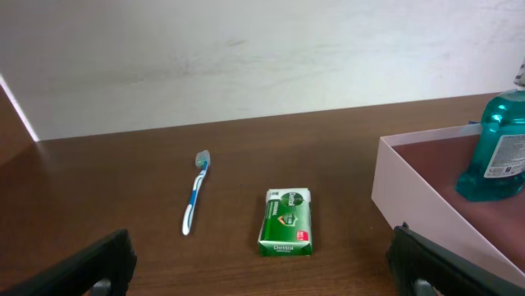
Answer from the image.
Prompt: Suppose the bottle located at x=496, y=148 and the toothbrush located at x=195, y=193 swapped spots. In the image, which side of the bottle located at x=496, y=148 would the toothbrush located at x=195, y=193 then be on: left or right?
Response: Right

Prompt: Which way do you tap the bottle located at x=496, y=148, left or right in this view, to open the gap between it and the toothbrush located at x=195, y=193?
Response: Right

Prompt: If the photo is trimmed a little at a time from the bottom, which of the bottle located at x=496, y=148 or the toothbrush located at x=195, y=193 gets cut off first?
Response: The toothbrush

